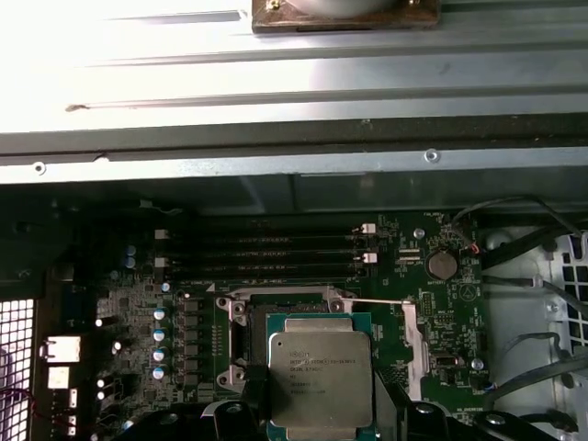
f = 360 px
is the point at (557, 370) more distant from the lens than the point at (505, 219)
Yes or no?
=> No
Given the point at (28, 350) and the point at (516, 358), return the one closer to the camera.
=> The point at (28, 350)
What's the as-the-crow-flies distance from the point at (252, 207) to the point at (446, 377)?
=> Roughly 181 mm
